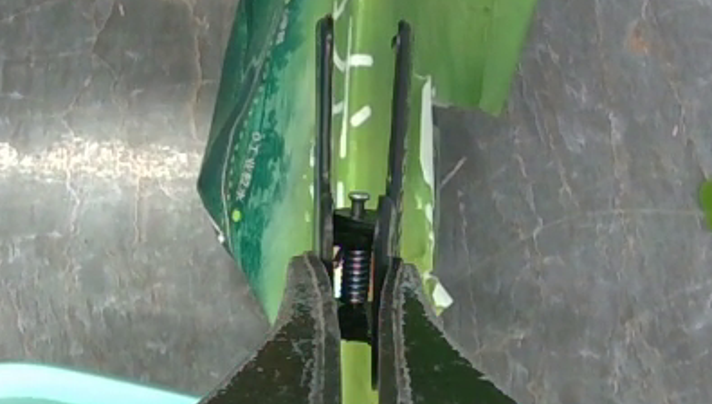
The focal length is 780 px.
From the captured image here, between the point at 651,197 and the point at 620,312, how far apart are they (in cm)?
7.1

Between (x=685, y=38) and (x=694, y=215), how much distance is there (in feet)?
0.364

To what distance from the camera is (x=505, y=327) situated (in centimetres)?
42.6

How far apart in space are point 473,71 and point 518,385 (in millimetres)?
205

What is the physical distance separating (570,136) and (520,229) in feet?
0.213

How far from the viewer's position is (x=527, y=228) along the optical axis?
1.435ft

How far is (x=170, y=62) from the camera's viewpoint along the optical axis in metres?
0.426

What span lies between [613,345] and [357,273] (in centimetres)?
33.4

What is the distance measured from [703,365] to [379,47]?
12.36 inches

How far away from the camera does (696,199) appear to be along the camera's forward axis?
1.492ft

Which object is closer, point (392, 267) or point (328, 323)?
point (328, 323)

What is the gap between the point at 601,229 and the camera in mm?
443

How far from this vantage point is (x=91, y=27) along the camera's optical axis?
42.3 cm

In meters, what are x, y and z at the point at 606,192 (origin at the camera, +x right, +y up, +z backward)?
(0.146, 0.006, -0.448)

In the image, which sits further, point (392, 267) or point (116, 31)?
point (116, 31)

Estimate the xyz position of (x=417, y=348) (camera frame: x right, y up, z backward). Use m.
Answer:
(0.008, -0.019, -0.099)

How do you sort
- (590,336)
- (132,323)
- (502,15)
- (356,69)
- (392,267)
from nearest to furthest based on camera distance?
(392,267) → (356,69) → (502,15) → (132,323) → (590,336)

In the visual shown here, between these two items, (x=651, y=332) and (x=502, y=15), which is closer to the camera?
(x=502, y=15)

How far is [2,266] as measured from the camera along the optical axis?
15.60 inches

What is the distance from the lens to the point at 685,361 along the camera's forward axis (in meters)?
0.437

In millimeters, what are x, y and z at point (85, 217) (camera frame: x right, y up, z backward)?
(-140, -8, -406)

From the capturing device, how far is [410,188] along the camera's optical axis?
234mm

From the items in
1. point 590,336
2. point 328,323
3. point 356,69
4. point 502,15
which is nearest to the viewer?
point 328,323
